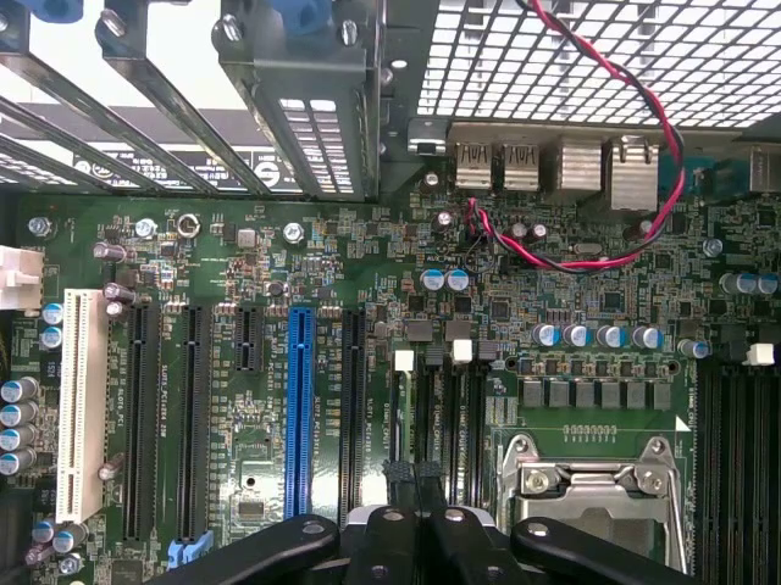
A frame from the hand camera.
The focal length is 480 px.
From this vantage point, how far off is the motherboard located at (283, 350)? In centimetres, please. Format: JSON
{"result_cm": 19.2}
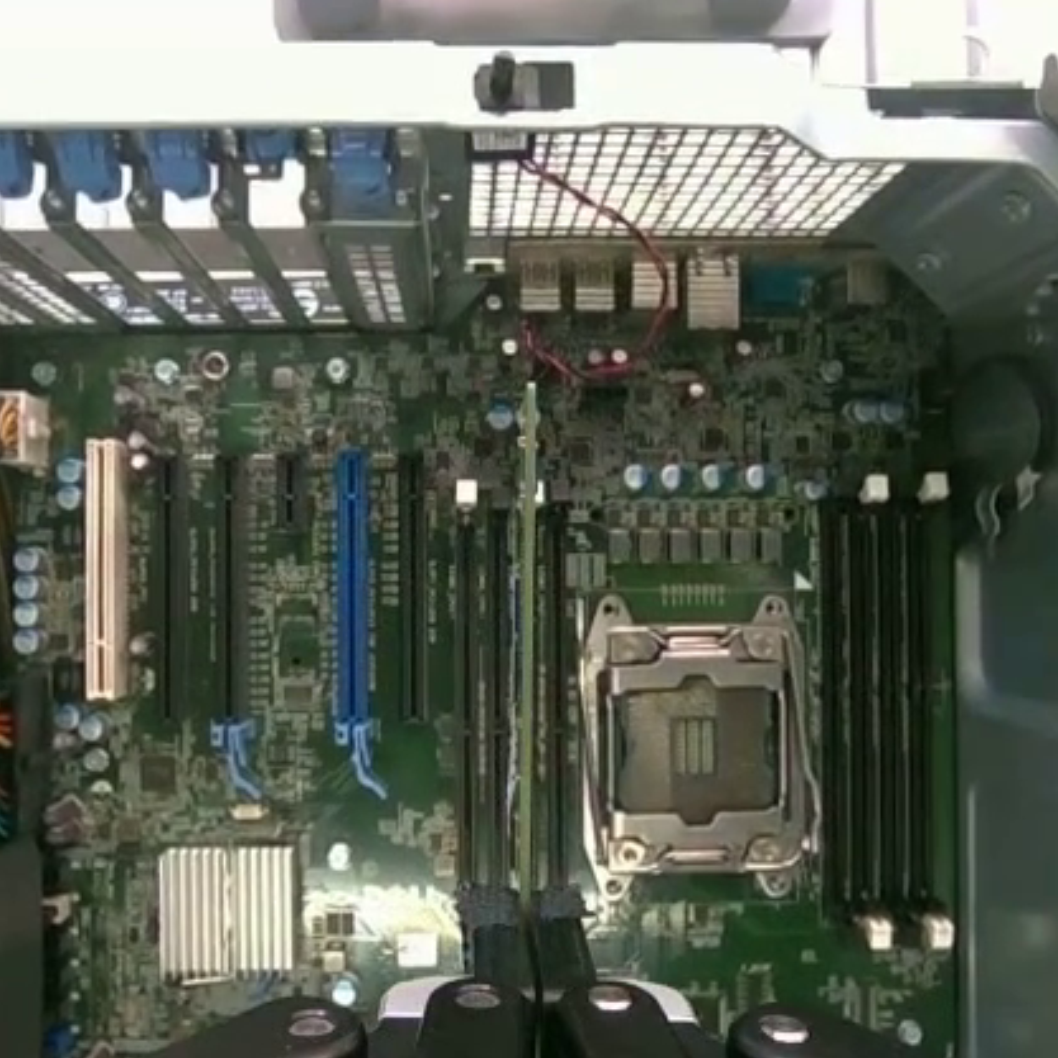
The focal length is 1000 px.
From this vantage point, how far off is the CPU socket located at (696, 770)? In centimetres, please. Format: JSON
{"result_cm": 34.1}
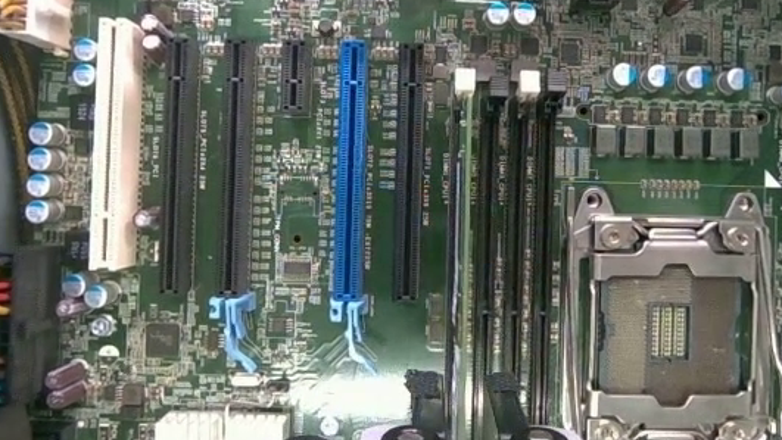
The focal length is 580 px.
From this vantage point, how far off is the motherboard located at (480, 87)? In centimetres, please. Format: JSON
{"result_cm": 20.9}
